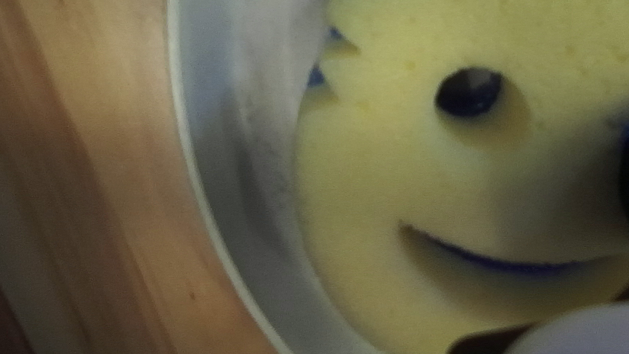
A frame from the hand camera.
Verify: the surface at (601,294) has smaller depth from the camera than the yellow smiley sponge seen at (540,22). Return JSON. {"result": false}
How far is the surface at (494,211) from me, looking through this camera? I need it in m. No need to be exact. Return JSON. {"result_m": 0.15}
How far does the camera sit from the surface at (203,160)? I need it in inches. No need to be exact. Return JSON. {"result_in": 7}
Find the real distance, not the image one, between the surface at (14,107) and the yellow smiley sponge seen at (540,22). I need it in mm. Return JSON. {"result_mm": 124}
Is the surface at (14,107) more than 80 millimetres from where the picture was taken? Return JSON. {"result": true}
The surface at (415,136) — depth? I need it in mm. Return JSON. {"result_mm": 149}
